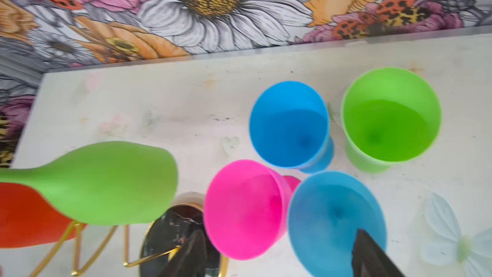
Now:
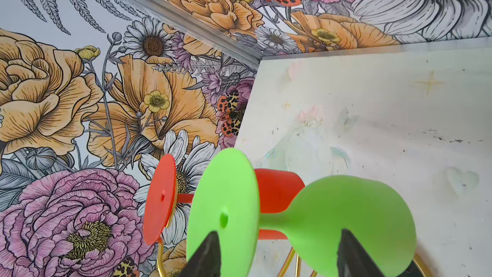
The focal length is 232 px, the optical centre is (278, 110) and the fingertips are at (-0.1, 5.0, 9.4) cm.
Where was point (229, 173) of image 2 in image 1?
out of view
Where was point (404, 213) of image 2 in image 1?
[169, 162]
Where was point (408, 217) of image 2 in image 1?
[172, 164]
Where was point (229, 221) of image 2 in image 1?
out of view
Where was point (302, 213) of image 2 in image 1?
[59, 167]
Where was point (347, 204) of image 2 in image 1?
[112, 158]
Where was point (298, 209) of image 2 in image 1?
[54, 165]
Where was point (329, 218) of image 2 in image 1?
[89, 168]
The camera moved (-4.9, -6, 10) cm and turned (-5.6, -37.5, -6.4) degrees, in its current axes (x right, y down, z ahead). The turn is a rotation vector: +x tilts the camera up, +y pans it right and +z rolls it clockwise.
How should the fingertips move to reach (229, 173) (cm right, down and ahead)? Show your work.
In image 1: out of view, so can't triangulate
Depth by eye ≈ 13.5 cm
Right of the camera ≈ -2.9 cm
Down from the camera ≈ 3.4 cm
From the fingertips = (right, down, depth) − fingertips = (-2.9, 3.4, 13.5) − (-0.1, 5.0, 9.4) = (-2.8, -1.6, 4.1) cm
Is that point where the fingertips would close? no
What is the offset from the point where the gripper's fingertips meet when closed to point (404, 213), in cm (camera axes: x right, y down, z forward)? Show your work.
In image 1: (169, 162)
Lens distortion: small
Corrected for the turn = (169, 162) rotated by (5.6, 37.5, 6.4) degrees = (326, 132)
Shift in y = 132 − 213 = -81 px
Pixels from centre = 132 − 110 = 22 px
Depth = (focal length × move down − pixels from centre × move ahead) / shift = (232 × (-6) − 22 × 10) / (-81) = (-1392 − 220) / (-81) = -1612 / (-81) = 19.9 cm
Right of the camera ≈ 10.8 cm
Down from the camera ≈ 8.3 cm
From the fingertips = (right, down, depth) − fingertips = (10.8, 8.3, 19.9) − (-0.1, 5.0, 9.4) = (10.9, 3.3, 10.5) cm
Is that point where the fingertips would close? no
